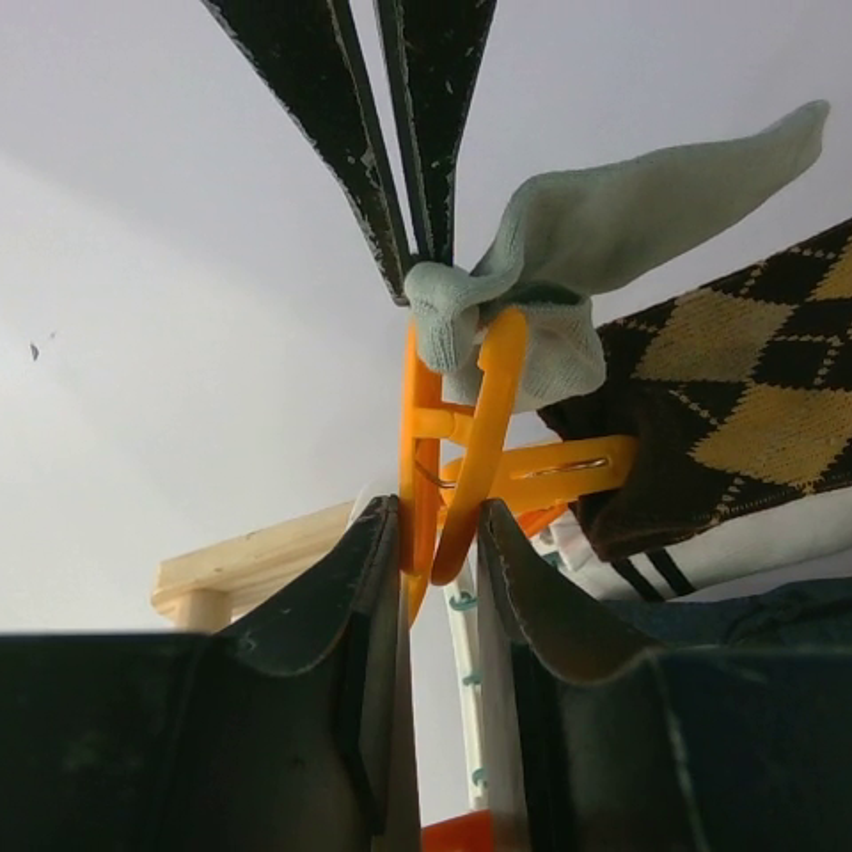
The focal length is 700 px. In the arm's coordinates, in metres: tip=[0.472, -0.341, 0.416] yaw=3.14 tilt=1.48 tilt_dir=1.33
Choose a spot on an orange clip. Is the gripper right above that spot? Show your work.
Orange clip: at (471, 418)
Going straight down, the gripper lands at: (438, 517)
Error right in the picture ≈ -0.016 m, ignoring height (the point only appears right of the landing spot because of the viewpoint)
Error up in the picture ≈ -0.008 m, ignoring height (the point only appears above the landing spot because of the viewpoint)
Picture right, in the arm's axes = (cos(yaw), sin(yaw)) = (cos(3.14), sin(3.14)) = (-1.000, 0.002)
Picture up, in the arm's axes = (-sin(yaw), cos(yaw)) = (-0.002, -1.000)
Move = error right × picture right + error up × picture up = -0.016 × (-1.000, 0.002) + (-0.008) × (-0.002, -1.000) = (0.016, 0.008) m
Target = tip + move = (0.472, -0.341) + (0.016, 0.008) = (0.488, -0.333) m
Distance to move = √(0.016² + 0.008²) = 0.018 m
Lined up (within 0.02 m)? 0.018 < 0.02, so yes
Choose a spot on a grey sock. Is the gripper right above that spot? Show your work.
Grey sock: at (604, 220)
Going straight down, the gripper lands at: (438, 517)
Error right in the picture ≈ -0.038 m, ignoring height (the point only appears right of the landing spot because of the viewpoint)
Error up in the picture ≈ -0.030 m, ignoring height (the point only appears above the landing spot because of the viewpoint)
Picture right, in the arm's axes = (cos(yaw), sin(yaw)) = (cos(3.14), sin(3.14)) = (-1.000, 0.002)
Picture up, in the arm's axes = (-sin(yaw), cos(yaw)) = (-0.002, -1.000)
Move = error right × picture right + error up × picture up = -0.038 × (-1.000, 0.002) + (-0.030) × (-0.002, -1.000) = (0.038, 0.030) m
Target = tip + move = (0.472, -0.341) + (0.038, 0.030) = (0.510, -0.311) m
Distance to move = √(0.038² + 0.030²) = 0.048 m
Lined up (within 0.02 m)? 0.048 ≥ 0.02, so no
